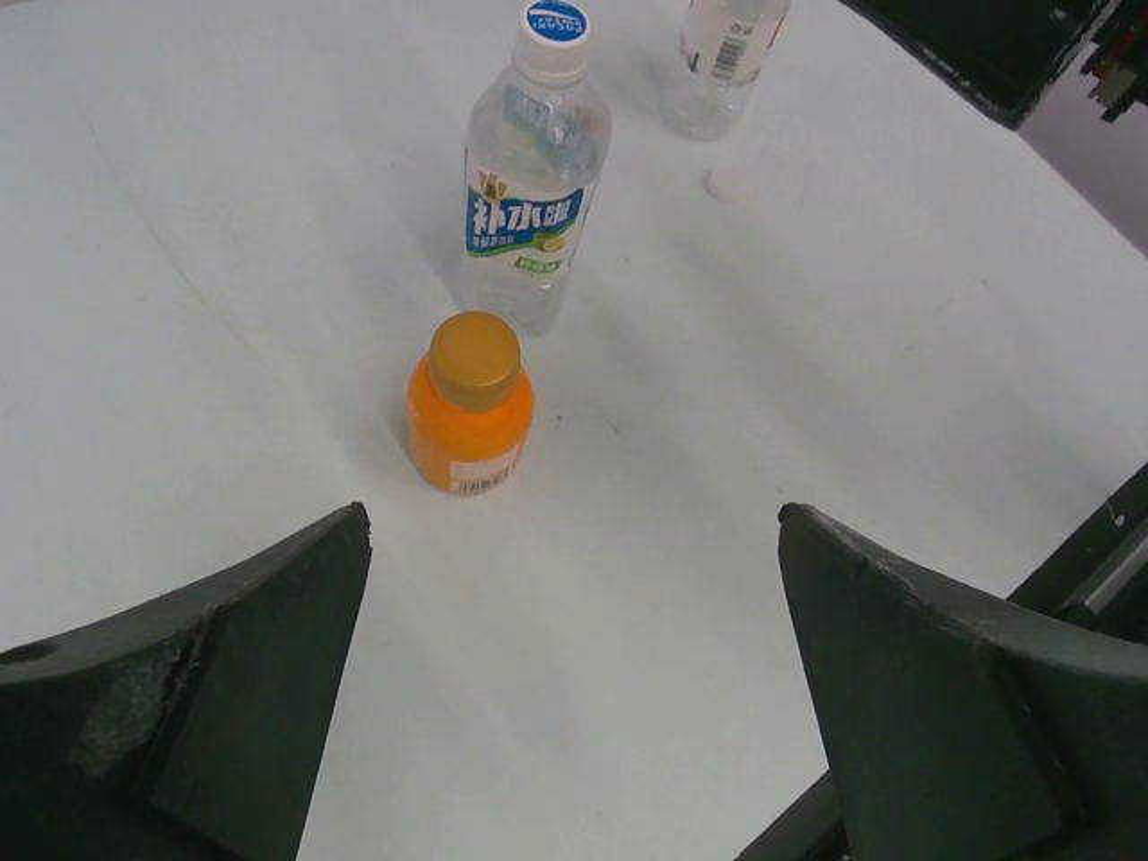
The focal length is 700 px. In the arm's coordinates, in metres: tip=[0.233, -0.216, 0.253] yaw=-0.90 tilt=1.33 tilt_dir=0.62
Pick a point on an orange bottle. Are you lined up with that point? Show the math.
Orange bottle: pixel (472, 393)
Going straight down, the gripper lands at: (493, 667)
Error right in the image ≈ -0.022 m
Error up in the image ≈ 0.101 m
Image right, in the arm's axes = (cos(yaw), sin(yaw)) = (cos(-0.90), sin(-0.90)) = (0.622, -0.783)
Image up, in the arm's axes = (-sin(yaw), cos(yaw)) = (0.783, 0.622)
Move = error right × image right + error up × image up = -0.022 × (0.622, -0.783) + 0.101 × (0.783, 0.622) = (0.065, 0.080) m
Goal = tip + move = (0.233, -0.216) + (0.065, 0.080) = (0.298, -0.136) m
Length of the move = √(0.065² + 0.080²) = 0.103 m
Lined up (within 0.02 m)? 0.103 ≥ 0.02, so no
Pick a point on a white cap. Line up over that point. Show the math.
White cap: pixel (551, 52)
Going straight down, the gripper lands at: (493, 667)
Error right in the image ≈ 0.000 m
Error up in the image ≈ 0.214 m
Image right, in the arm's axes = (cos(yaw), sin(yaw)) = (cos(-0.90), sin(-0.90)) = (0.622, -0.783)
Image up, in the arm's axes = (-sin(yaw), cos(yaw)) = (0.783, 0.622)
Move = error right × image right + error up × image up = 0.000 × (0.622, -0.783) + 0.214 × (0.783, 0.622) = (0.168, 0.133) m
Goal = tip + move = (0.233, -0.216) + (0.168, 0.133) = (0.401, -0.083) m
Length of the move = √(0.168² + 0.133²) = 0.214 m
Lined up before moving (within 0.02 m)? 0.214 ≥ 0.02, so no
